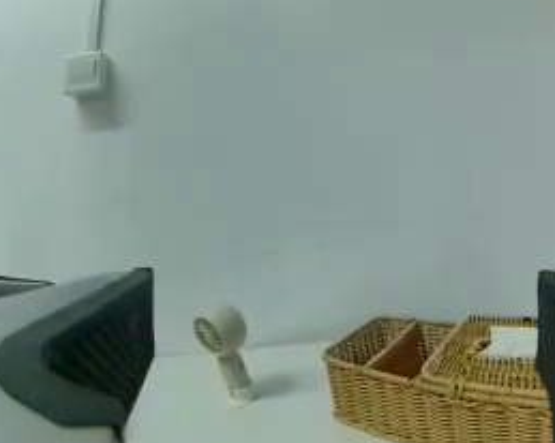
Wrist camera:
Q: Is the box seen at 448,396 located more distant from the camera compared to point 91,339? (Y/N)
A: Y
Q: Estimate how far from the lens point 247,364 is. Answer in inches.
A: About 23.5 in
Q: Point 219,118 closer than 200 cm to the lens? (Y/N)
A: Y
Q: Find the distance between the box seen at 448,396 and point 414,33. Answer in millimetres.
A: About 696 mm
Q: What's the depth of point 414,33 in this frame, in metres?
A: About 0.604 m
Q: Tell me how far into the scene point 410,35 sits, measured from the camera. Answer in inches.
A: About 23.8 in
